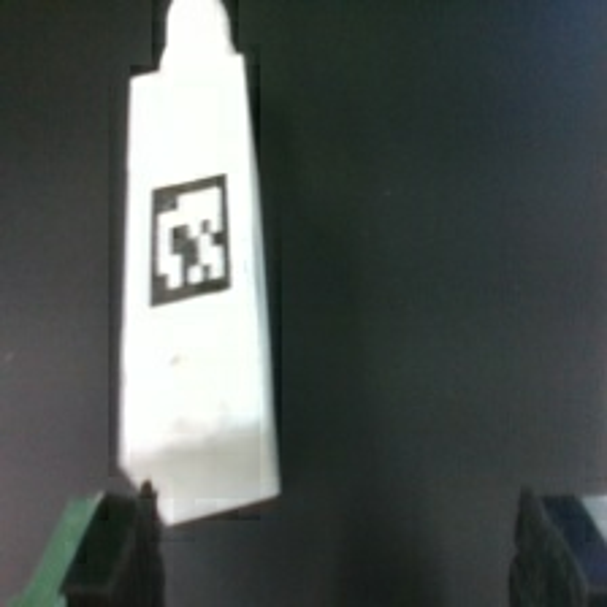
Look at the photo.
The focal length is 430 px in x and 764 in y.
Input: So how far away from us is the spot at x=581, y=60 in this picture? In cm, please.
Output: 15.5
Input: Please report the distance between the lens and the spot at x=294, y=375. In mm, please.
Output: 124
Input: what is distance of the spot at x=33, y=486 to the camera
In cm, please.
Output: 11.8
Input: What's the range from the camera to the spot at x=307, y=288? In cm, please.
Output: 13.2
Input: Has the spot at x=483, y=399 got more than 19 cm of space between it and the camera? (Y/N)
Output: N.
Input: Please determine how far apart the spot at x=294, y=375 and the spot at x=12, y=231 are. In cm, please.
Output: 9.9
